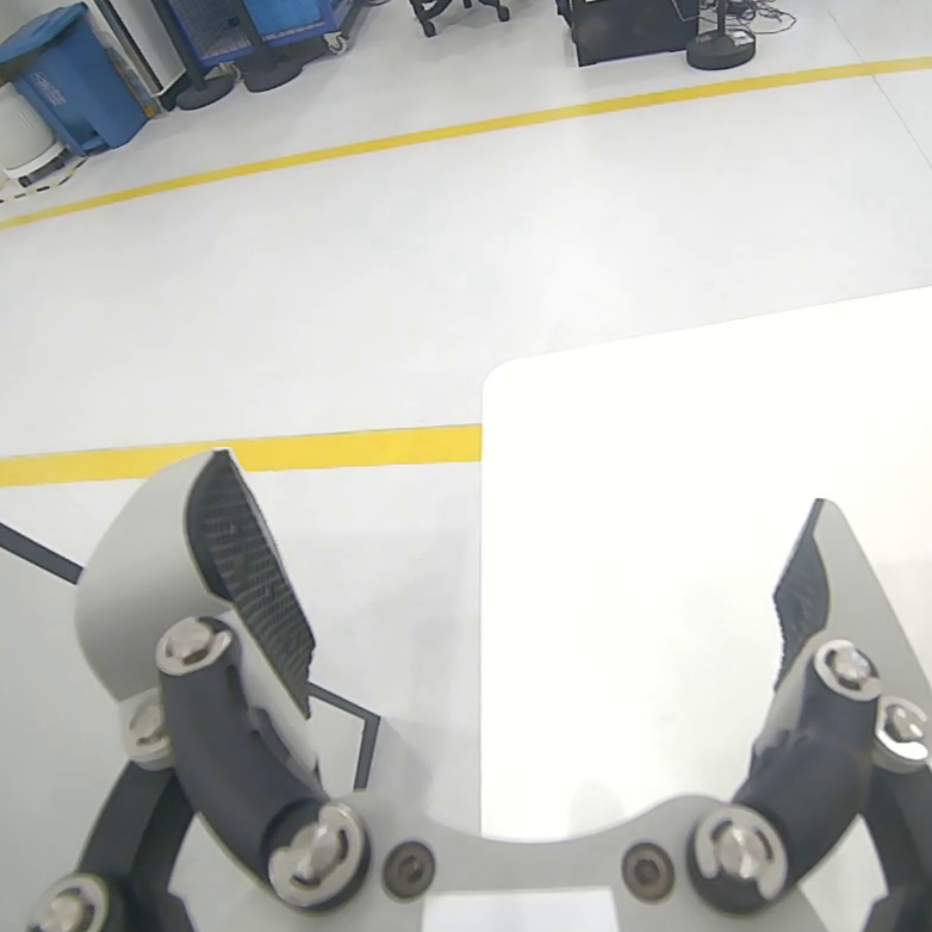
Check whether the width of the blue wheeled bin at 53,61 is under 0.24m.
No

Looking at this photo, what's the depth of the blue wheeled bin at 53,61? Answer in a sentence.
It's roughly 2.24m from the lens.

